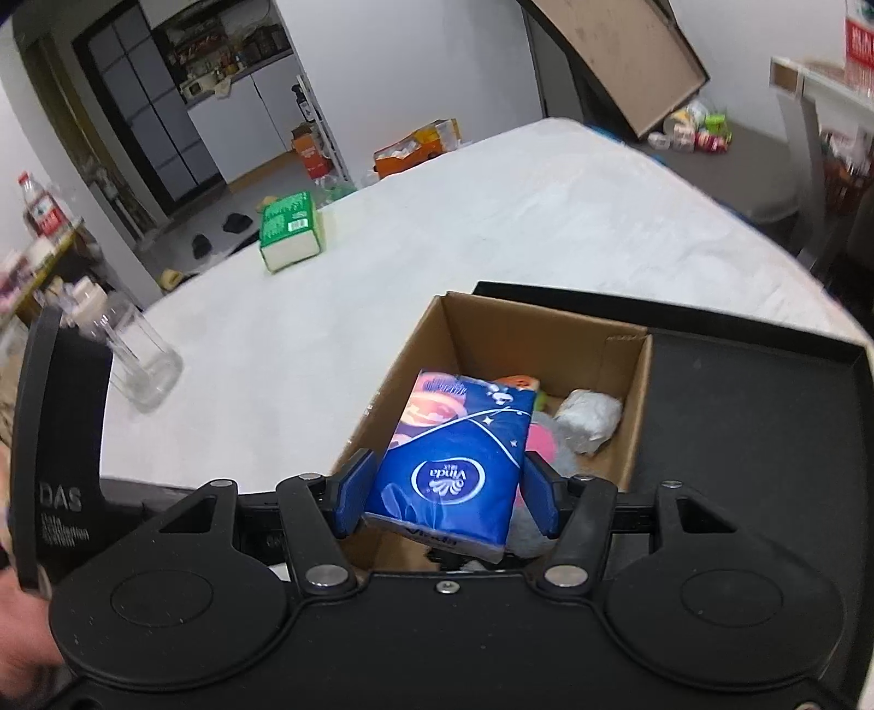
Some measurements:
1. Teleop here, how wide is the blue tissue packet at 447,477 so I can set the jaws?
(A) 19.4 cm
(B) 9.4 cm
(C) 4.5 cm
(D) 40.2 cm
C
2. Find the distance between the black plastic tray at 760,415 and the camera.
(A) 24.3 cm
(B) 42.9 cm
A
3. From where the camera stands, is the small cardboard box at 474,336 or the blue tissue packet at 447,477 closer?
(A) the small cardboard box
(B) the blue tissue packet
B
